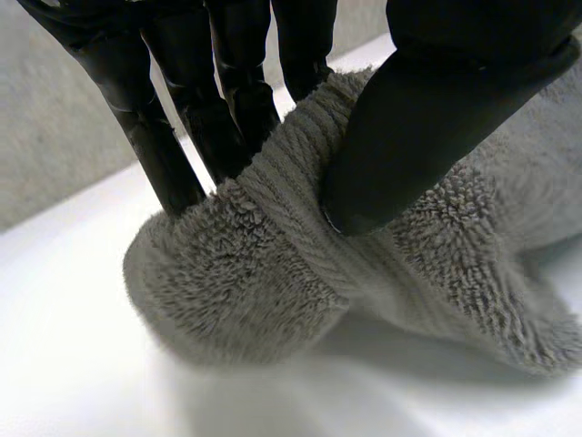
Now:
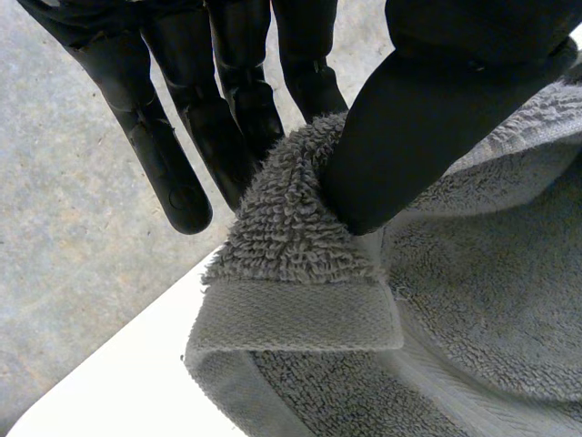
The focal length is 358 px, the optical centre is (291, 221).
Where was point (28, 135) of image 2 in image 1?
out of view
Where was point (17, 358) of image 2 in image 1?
out of view
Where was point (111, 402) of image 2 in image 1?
out of view
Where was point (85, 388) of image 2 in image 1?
out of view
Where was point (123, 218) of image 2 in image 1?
[9, 117]
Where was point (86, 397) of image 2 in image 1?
out of view
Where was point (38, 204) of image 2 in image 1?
out of view
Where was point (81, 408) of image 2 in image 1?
out of view
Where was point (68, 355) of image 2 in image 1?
out of view
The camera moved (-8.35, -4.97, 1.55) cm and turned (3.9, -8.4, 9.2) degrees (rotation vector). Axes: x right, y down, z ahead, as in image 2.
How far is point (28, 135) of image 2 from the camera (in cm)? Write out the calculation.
Match in image 1: out of view, so can't triangulate
Depth by eye ≈ 50.5 cm
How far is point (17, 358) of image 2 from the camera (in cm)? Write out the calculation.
Match in image 1: out of view, so can't triangulate
Depth by eye ≈ 53.9 cm
